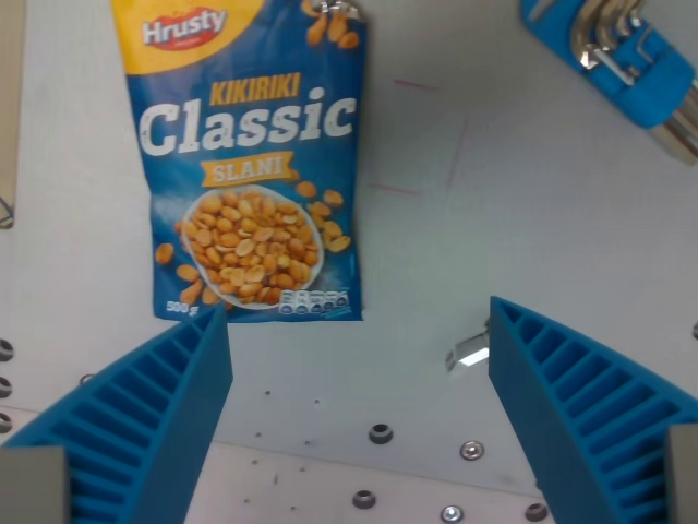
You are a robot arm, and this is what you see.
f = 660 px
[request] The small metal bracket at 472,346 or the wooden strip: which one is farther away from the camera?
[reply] The small metal bracket.
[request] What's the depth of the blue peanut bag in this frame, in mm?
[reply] 367 mm.
